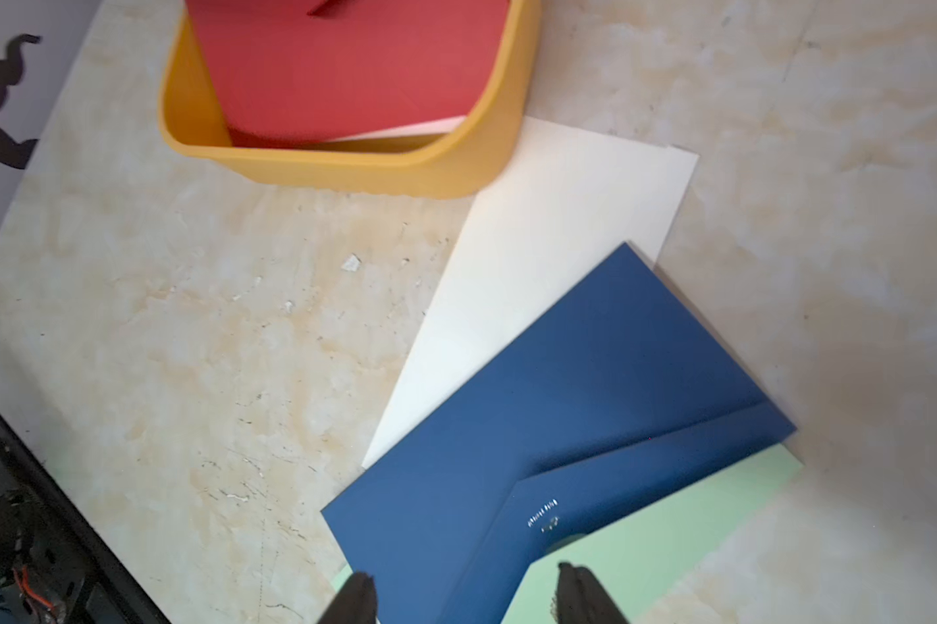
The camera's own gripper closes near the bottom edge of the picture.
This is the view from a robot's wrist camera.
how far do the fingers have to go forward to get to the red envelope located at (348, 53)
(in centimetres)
23.7 centimetres from the fingertips.

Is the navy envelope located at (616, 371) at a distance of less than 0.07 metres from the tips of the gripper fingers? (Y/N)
N

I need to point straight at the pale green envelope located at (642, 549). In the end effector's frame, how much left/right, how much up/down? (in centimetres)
The alignment correction needed for the pale green envelope located at (642, 549) in gripper coordinates is 8.1 centimetres to the right and 8.7 centimetres down.

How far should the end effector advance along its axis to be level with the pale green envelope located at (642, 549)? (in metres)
0.084 metres ahead.

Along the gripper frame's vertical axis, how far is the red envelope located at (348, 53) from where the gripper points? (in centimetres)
The TCP, moving up or down in the gripper's frame to center on the red envelope located at (348, 53), needs to go 11.2 centimetres up.

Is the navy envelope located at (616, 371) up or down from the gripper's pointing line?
In gripper coordinates, the vertical direction toward the navy envelope located at (616, 371) is down.

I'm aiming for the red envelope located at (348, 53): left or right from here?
Confirmed: left.

